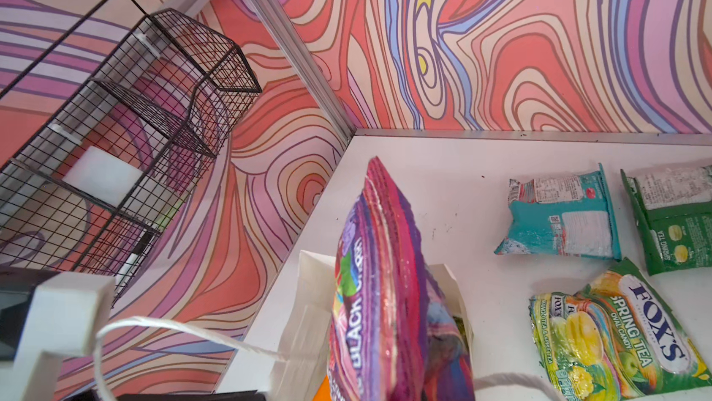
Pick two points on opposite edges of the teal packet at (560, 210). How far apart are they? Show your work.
Actual span ≈ 11.7 cm
Endpoints: (558, 254), (562, 176)
Apparent span = √((562 - 558)² + (254 - 176)²) = 78 px
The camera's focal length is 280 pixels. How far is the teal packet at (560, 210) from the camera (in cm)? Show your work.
Depth = focal length × actual span / apparent span = 280 × 11.7 / 78 = 42.0 cm
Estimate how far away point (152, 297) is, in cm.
49.0
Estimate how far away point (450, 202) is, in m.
0.52
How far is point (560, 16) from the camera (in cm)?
38.5
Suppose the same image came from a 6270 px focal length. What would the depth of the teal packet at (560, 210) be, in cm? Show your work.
Depth = focal length × actual span / apparent span = 6270 × 11.7 / 78 = 940.5 cm
